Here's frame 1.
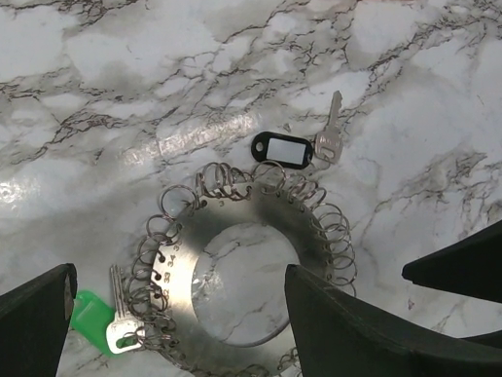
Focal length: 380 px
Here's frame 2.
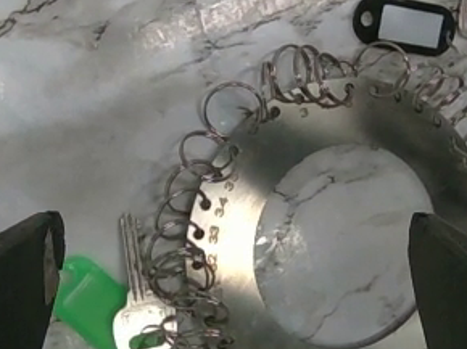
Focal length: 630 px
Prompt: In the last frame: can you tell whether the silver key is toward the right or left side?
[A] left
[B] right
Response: [A]

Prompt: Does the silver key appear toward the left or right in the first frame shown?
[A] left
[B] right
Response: [A]

